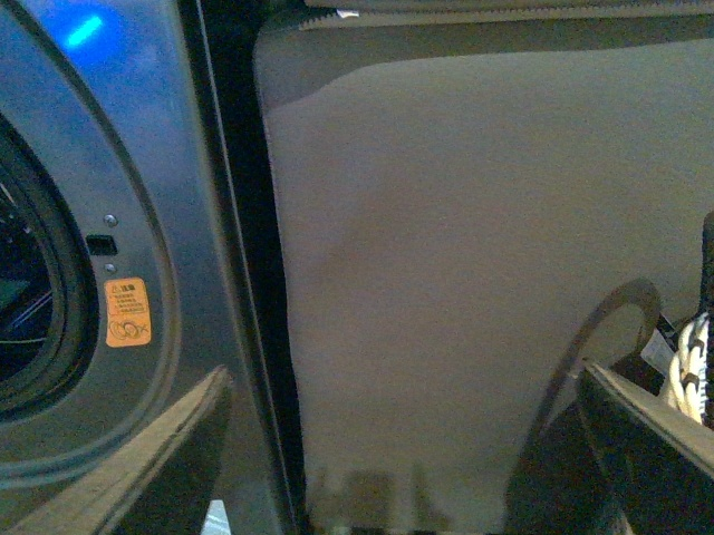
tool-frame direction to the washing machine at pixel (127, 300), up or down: down
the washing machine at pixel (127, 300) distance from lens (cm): 31.9
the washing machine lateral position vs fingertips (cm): left 17.4
